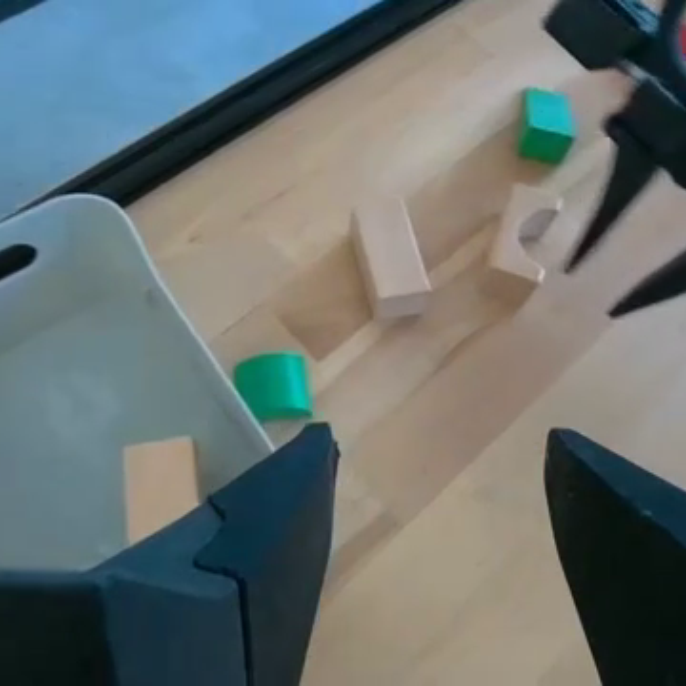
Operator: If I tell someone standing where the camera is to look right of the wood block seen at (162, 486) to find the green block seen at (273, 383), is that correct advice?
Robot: yes
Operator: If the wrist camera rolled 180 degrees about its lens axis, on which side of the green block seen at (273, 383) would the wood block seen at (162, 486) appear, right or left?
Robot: right
